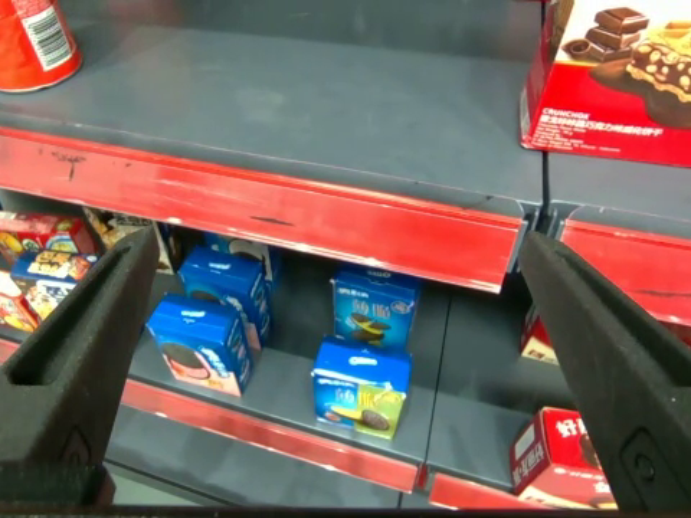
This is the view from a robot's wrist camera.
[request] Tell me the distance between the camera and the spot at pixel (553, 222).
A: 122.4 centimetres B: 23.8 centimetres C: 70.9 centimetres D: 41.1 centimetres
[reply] B: 23.8 centimetres
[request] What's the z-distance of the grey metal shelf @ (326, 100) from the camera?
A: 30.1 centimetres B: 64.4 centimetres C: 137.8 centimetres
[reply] A: 30.1 centimetres
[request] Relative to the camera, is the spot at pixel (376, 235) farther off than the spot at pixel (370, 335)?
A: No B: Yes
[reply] A: No
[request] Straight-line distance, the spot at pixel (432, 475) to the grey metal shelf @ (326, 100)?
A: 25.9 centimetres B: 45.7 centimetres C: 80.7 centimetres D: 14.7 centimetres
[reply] B: 45.7 centimetres
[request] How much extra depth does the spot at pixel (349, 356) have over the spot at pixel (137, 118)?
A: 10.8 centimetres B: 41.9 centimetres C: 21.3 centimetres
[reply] C: 21.3 centimetres
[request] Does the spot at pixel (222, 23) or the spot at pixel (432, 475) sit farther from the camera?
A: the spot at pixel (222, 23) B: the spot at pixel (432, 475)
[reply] B: the spot at pixel (432, 475)
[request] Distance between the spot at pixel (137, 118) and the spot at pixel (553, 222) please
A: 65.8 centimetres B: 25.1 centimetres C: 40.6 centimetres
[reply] B: 25.1 centimetres
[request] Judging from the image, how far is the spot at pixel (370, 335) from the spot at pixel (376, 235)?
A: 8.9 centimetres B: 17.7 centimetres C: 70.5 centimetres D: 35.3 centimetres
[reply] D: 35.3 centimetres
